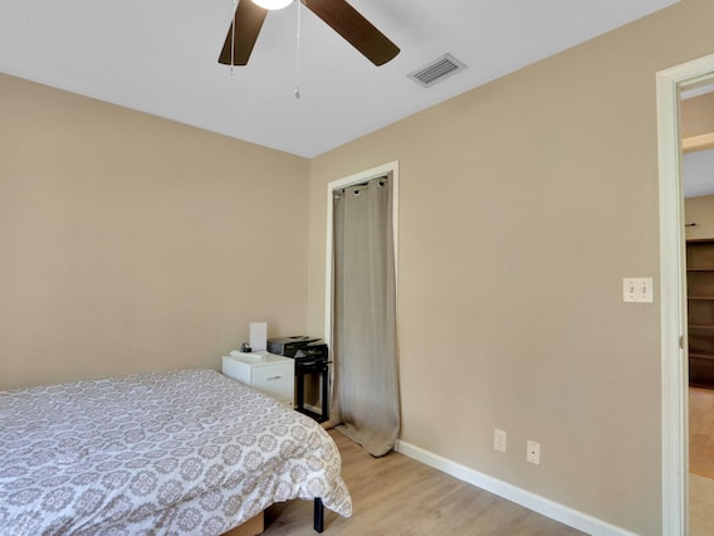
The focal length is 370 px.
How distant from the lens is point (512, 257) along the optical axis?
222 centimetres

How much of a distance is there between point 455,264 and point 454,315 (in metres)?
0.34

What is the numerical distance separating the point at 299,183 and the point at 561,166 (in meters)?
2.44

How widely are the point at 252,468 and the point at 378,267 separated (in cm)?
177

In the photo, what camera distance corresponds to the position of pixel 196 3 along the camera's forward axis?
1.71 m

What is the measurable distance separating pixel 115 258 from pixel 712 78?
11.6 ft

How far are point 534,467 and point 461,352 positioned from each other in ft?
2.38

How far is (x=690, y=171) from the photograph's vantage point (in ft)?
13.0

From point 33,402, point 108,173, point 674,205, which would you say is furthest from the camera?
point 108,173

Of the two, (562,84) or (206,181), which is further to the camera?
(206,181)

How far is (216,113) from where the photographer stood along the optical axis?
2843 millimetres

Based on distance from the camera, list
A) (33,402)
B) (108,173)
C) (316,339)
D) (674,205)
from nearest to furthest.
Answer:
1. (674,205)
2. (33,402)
3. (108,173)
4. (316,339)

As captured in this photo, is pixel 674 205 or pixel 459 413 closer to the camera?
pixel 674 205

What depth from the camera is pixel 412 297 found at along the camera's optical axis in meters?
2.77

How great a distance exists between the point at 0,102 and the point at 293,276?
7.79 ft

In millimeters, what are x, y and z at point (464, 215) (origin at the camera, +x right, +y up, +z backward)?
(712, 345, -2477)

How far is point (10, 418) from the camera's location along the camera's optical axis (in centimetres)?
181

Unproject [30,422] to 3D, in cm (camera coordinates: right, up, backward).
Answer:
(-156, -74, -177)

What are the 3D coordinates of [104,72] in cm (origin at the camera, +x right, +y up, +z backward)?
(-155, 120, -229)

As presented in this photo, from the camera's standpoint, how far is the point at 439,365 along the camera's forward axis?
2574 mm

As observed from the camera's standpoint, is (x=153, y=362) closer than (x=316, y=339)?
Yes

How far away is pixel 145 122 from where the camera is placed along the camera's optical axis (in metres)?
2.84

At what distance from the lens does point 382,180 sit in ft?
9.94
